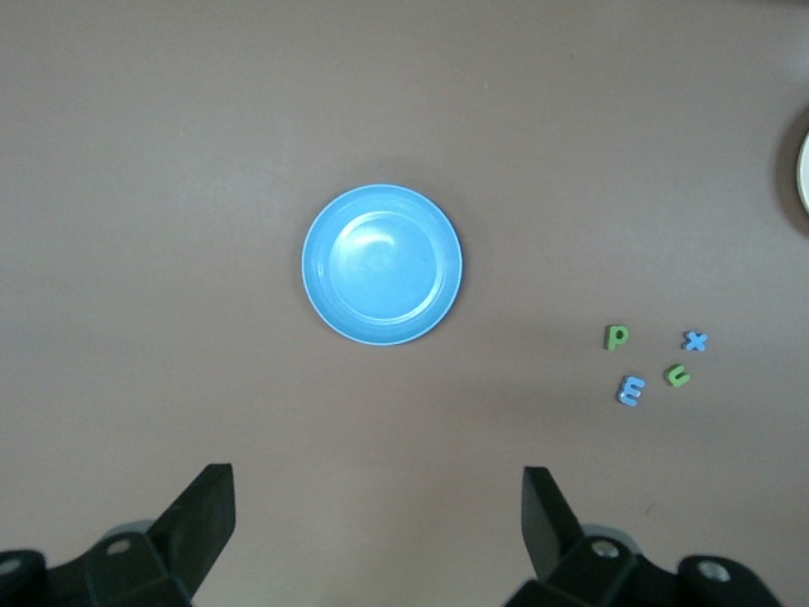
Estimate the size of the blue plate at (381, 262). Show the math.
Actual size ≈ 19.8 cm
Edge pixels: (302, 264), (462, 264)
Size in pixels = 462 - 302 = 160 px
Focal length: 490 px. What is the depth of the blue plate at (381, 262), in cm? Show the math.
Depth = focal length * actual size / size in pixels = 490 * 19.8 / 160 = 60.6 cm
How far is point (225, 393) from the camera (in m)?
0.648
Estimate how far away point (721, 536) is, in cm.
66.4
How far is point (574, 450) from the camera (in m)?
0.654
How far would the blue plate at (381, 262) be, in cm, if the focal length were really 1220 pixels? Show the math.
Depth = focal length * actual size / size in pixels = 1220 * 19.8 / 160 = 151.0 cm
